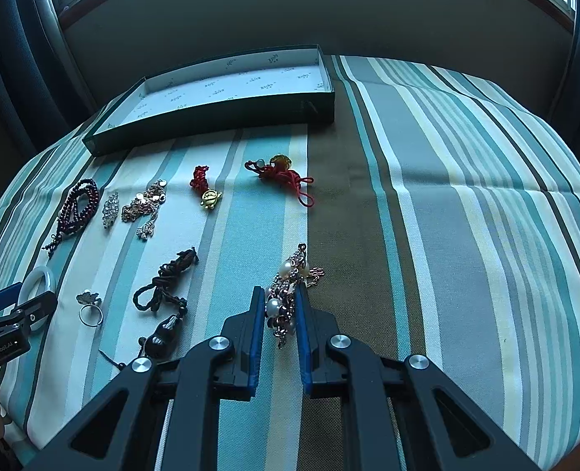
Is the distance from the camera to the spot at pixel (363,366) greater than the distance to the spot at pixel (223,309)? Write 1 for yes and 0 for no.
0
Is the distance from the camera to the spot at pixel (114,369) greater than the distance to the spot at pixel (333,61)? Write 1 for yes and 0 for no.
0
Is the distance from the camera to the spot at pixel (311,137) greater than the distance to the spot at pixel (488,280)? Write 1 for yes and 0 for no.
1
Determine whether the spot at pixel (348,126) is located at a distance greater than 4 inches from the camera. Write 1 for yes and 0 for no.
1
